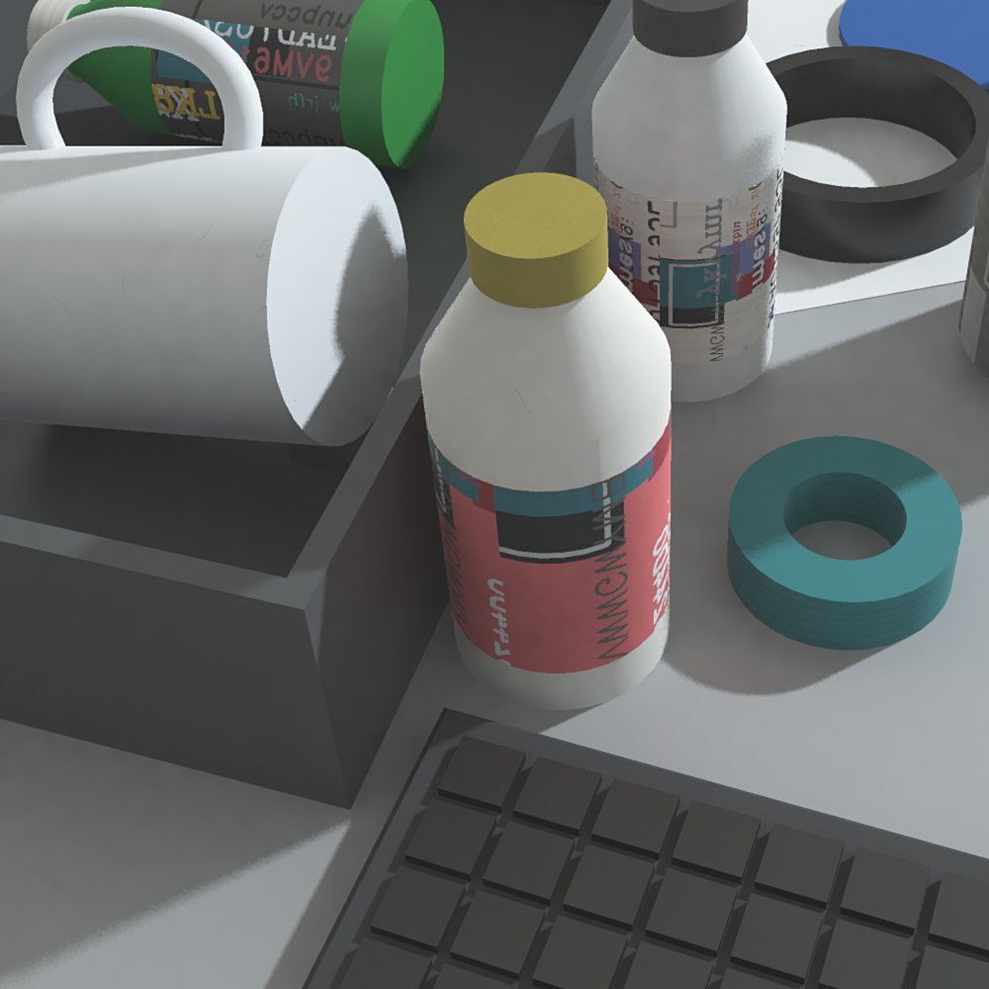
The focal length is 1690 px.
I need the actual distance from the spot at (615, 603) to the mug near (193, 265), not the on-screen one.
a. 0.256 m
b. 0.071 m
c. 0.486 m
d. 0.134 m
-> d.
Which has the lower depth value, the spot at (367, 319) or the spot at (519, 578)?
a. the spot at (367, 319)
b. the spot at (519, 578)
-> b.
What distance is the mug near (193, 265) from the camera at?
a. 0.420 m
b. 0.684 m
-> a.
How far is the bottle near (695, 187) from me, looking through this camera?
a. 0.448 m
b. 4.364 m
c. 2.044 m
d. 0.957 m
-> a.
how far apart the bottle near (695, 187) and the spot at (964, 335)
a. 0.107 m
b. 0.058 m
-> a.
